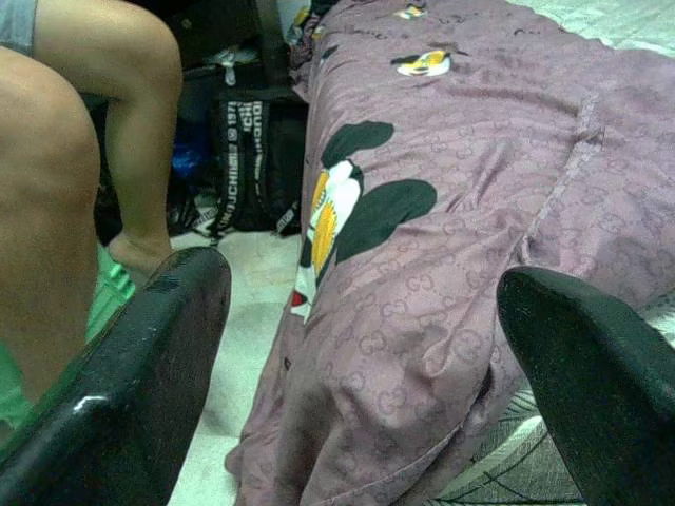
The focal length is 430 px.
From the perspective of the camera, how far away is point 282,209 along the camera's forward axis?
3.592 ft

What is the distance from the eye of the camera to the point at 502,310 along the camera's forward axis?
0.102m

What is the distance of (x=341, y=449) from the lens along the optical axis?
0.759 ft

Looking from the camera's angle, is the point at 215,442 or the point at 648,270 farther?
the point at 215,442

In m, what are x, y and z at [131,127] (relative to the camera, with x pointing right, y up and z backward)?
(-0.342, 0.205, -0.704)

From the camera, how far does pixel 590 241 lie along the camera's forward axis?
228 millimetres

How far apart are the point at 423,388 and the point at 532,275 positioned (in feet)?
0.422

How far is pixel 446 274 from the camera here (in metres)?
0.252

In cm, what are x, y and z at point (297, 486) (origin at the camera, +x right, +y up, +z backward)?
(-3.1, -17.4, -31.6)

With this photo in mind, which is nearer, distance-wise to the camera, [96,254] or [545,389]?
[545,389]

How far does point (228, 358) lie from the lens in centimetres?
82.4

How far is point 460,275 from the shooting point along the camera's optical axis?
24.7 cm

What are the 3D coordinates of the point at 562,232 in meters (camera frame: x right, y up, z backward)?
(0.124, 0.011, -0.236)

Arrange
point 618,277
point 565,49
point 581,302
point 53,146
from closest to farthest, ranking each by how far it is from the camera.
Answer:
point 581,302, point 618,277, point 53,146, point 565,49

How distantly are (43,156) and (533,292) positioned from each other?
434 millimetres

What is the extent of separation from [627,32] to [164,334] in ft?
3.263

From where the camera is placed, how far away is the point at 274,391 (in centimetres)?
63.2

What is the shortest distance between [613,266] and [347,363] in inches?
5.89

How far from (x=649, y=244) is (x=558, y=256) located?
0.052 m

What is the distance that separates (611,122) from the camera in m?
0.341

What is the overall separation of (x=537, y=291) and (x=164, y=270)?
0.241 feet

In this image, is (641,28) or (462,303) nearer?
(462,303)

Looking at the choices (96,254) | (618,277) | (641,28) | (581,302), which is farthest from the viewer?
(641,28)
